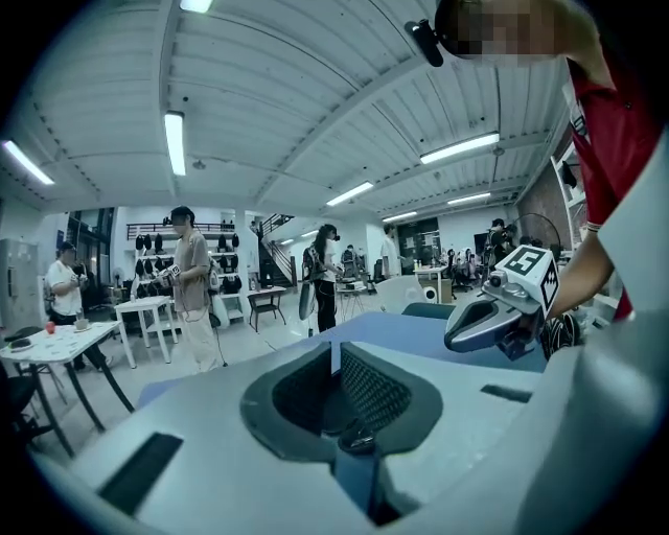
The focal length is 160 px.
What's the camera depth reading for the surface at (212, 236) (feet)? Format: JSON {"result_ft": 8.8}
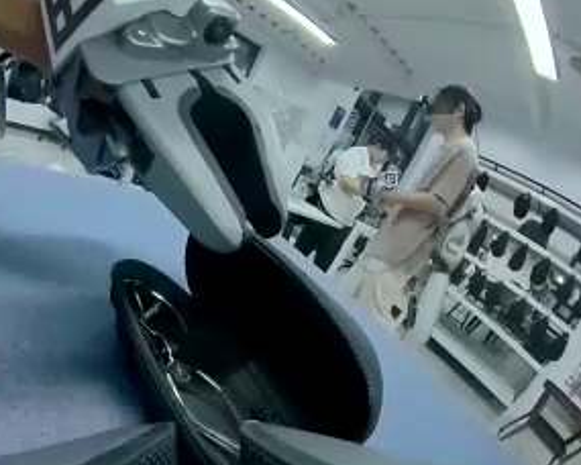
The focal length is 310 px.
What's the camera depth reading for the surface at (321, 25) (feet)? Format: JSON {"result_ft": 12.3}
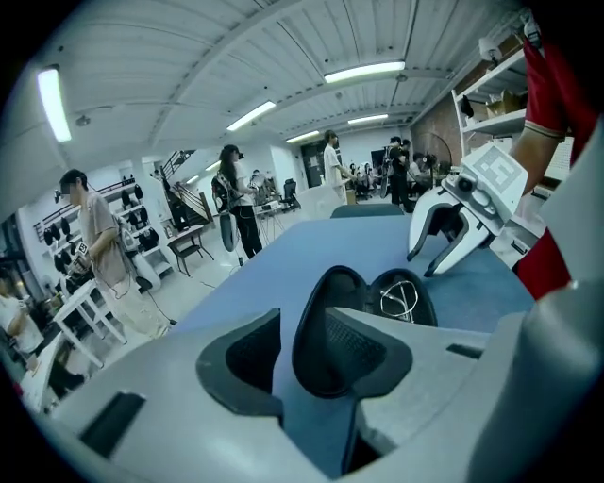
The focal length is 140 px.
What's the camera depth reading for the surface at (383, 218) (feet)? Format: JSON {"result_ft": 1.5}
